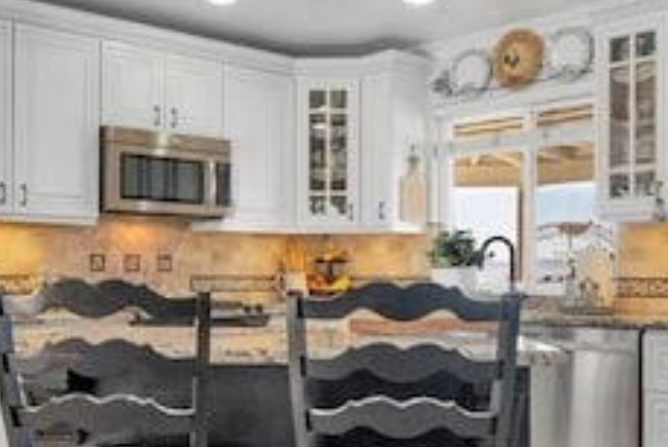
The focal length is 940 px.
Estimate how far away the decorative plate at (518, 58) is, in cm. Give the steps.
Opposite edges: (519, 28), (519, 88)
Actual size ≈ 33.5 cm
Apparent size = 88 − 28 = 60 px
Distance from the camera = focal length × actual size ÷ apparent size = 940 × 33.5 ÷ 60 = 524.8 cm
